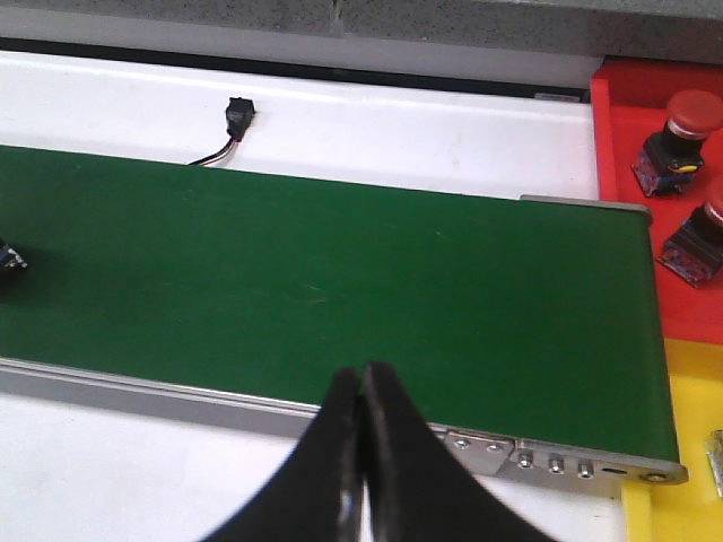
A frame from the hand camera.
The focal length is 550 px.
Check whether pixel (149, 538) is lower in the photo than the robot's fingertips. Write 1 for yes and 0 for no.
1
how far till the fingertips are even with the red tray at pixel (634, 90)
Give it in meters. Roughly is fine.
0.39 m
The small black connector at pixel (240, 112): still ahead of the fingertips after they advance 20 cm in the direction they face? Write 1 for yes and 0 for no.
1
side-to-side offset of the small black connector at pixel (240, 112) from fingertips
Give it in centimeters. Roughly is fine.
11 cm left
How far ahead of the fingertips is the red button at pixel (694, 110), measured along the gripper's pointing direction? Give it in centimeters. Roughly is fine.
28 cm
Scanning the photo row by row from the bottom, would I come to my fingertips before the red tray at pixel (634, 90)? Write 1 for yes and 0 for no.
1
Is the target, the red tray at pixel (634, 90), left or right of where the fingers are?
right
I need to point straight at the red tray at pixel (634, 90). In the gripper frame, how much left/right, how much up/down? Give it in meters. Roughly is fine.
0.22 m right / 0.04 m up
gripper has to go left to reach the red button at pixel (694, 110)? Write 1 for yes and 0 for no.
0
